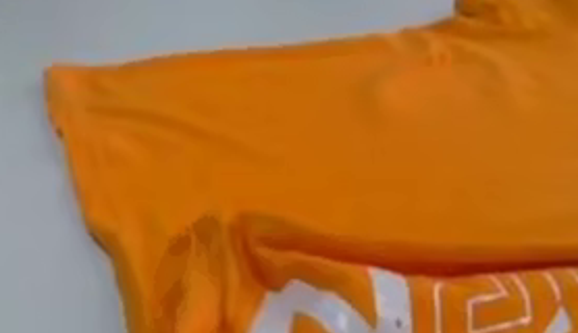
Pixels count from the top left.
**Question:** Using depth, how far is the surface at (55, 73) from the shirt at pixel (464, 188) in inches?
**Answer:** 10.1

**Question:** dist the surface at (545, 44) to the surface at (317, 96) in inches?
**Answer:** 7.5

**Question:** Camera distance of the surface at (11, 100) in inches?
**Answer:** 16.7

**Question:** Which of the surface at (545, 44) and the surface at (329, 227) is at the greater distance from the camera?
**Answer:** surface at (545, 44)

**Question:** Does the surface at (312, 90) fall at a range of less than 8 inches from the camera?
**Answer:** Nope

